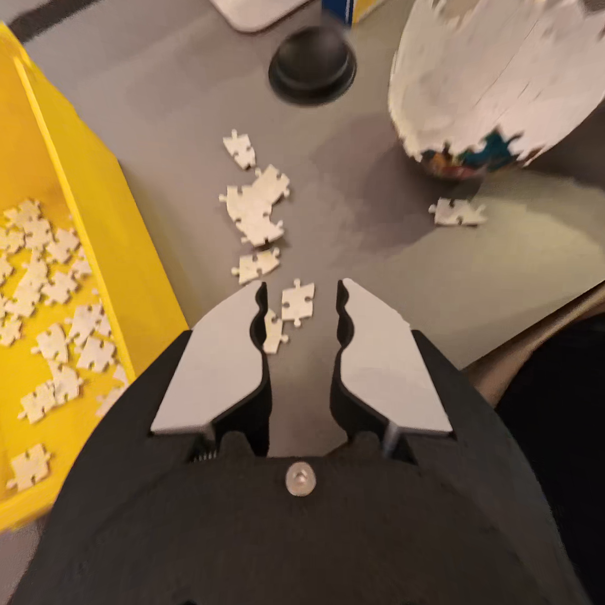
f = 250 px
Of the yellow bin at pixel column 98, row 212 and the spot at pixel column 320, row 29, the one farther from the camera is the spot at pixel column 320, row 29.
The spot at pixel column 456, row 382 appears at a camera distance of 7 cm.
Depth comparison of the spot at pixel column 284, row 265 and the spot at pixel column 204, row 579: the farther is the spot at pixel column 284, row 265.
Measured from the camera, the spot at pixel column 2, row 357 is 23 cm away.
Judging by eye, the spot at pixel column 565, row 189 is 22 cm from the camera.
The depth at the spot at pixel column 24, row 352 is 23 cm.
